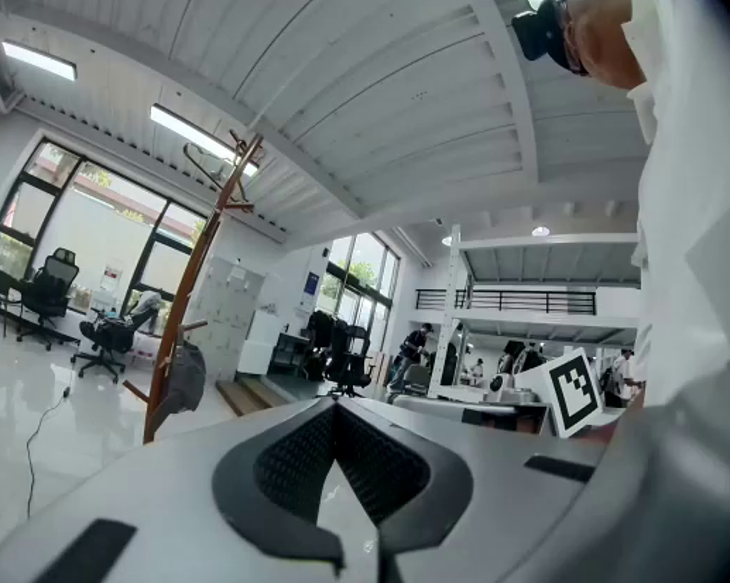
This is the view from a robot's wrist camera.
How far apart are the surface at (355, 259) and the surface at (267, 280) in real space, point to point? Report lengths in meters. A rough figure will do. 2.9
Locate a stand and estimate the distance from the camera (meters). (172, 321), 0.4 m
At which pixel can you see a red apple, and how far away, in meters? Red apple not found
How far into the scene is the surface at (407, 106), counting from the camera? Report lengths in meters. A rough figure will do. 1.4
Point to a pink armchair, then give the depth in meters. Not in this picture
